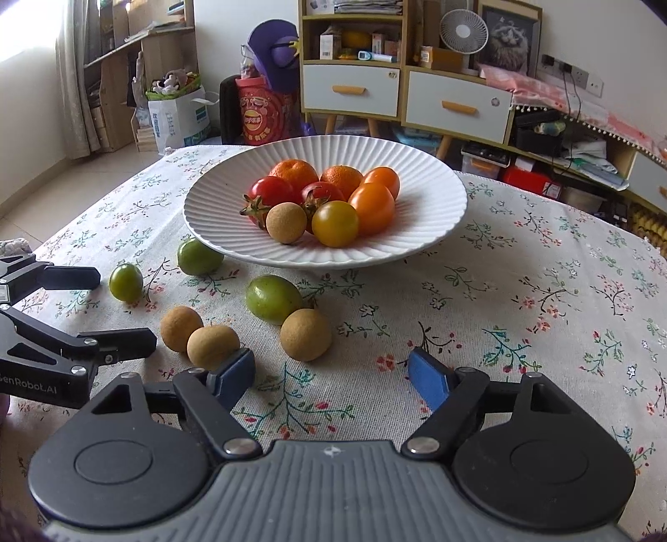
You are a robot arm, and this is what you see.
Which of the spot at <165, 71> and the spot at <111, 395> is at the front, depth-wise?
That's the spot at <111, 395>.
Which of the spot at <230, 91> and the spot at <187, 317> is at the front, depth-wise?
That's the spot at <187, 317>.
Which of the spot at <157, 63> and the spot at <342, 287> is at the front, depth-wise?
That's the spot at <342, 287>.
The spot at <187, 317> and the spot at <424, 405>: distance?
My estimate is 130 millimeters.
